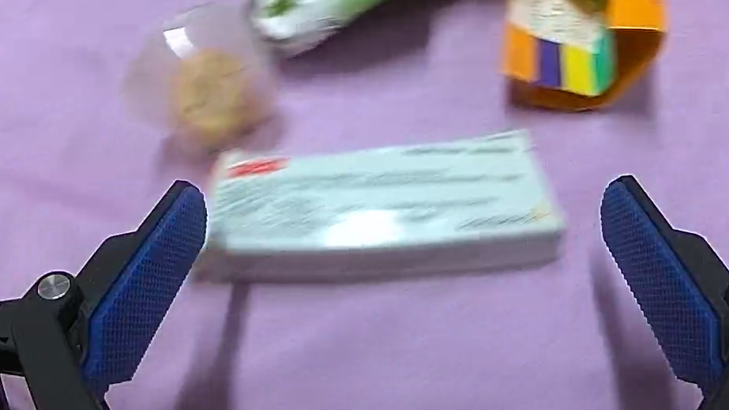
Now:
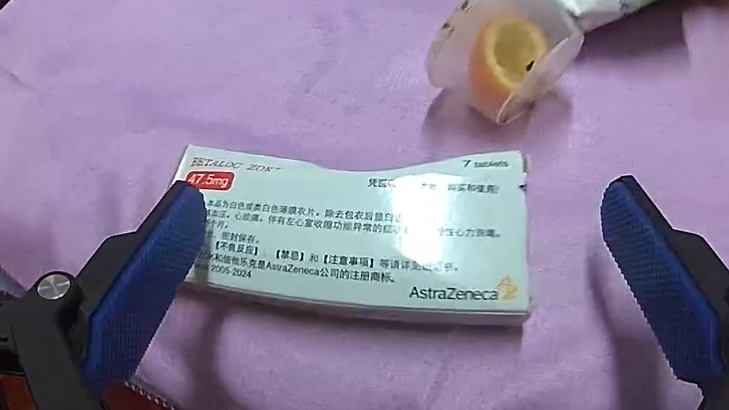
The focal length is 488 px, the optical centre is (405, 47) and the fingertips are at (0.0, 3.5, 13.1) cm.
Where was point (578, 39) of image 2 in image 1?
[262, 69]
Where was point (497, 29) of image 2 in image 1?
[184, 69]
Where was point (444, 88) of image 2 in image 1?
[162, 126]
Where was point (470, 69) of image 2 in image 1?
[171, 110]
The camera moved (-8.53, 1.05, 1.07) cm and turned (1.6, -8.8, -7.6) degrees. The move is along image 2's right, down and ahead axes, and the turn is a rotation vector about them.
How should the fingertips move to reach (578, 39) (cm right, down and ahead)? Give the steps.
Same point in image 1: (262, 69)
Lens distortion: small
Without the rotation = (262, 69) rotated by (-1.6, 8.8, 7.6) degrees = (338, 68)
Parallax in x = 338 - 578 = -240 px
Pixels from centre = 338 - 405 = -67 px
Depth = (focal length * move right - pixels from centre * move ahead) / parallax = (488 * (-8.53) - (-67) * 1.07) / (-240) = (-4162.64 - (-71.69)) / (-240) = -4090.95 / (-240) = 17.0 cm
Right of the camera: about 6.3 cm
Down from the camera: about -0.3 cm
From the fingertips = (right, down, depth) - fingertips = (6.3, -0.3, 17.0) - (0.0, 3.5, 13.1) = (6.3, -3.8, 3.9) cm
Between the fingers? no
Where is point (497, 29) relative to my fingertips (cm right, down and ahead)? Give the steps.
Same point in image 1: (184, 69)
Lens distortion: too large to triangulate
Depth: about 16.0 cm
Right of the camera = (x - centre x) * depth / focal length = (497 - 405) * 16.0 / 488 = 3.0 cm
Down from the camera = (y - centre y) * depth / focal length = (29 - 47) * 16.0 / 488 = -0.6 cm
From the fingertips = (right, down, depth) - fingertips = (3.0, -0.6, 16.0) - (0.0, 3.5, 13.1) = (3.0, -4.1, 2.9) cm
Between the fingers? no
